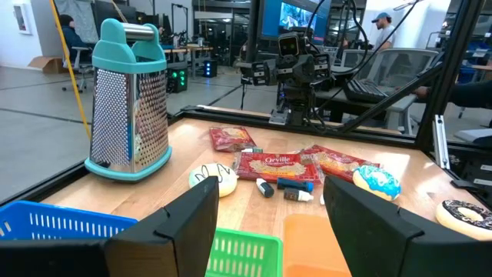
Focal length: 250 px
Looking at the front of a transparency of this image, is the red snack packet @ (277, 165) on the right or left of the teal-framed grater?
right
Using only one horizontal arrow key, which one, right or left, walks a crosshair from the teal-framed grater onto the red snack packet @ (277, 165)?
right
